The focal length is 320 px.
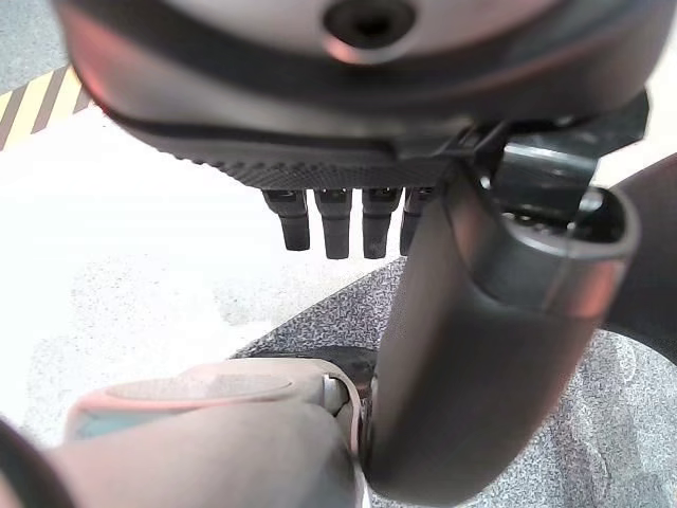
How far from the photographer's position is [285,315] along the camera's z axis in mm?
465

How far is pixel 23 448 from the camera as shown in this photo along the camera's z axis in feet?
0.213

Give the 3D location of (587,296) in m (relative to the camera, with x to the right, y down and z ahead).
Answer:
(0.045, 0.005, 0.061)

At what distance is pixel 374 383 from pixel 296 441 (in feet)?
0.101

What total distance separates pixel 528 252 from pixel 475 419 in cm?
4.7

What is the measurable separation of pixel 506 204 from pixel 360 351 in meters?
0.402

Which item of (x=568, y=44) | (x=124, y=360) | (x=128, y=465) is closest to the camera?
(x=568, y=44)

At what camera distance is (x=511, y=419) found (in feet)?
0.262

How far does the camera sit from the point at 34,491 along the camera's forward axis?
0.055 metres

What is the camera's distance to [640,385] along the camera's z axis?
52.4 cm

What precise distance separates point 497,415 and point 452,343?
22mm

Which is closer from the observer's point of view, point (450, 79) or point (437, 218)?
point (450, 79)

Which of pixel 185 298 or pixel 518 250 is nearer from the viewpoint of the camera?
pixel 518 250

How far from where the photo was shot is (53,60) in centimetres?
48.3

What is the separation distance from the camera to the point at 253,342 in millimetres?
454

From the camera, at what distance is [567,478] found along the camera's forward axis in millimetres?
486

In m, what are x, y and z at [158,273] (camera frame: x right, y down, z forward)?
(-0.280, 0.008, 0.460)

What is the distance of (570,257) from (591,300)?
0.47 inches

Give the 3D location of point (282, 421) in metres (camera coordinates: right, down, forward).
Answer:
(-0.024, 0.051, 0.107)

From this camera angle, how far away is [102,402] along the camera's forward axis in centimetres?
11.7

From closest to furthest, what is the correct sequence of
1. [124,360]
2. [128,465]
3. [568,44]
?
[568,44]
[128,465]
[124,360]

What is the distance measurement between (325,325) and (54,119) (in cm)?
51.7

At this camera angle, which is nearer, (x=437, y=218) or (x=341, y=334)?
(x=437, y=218)
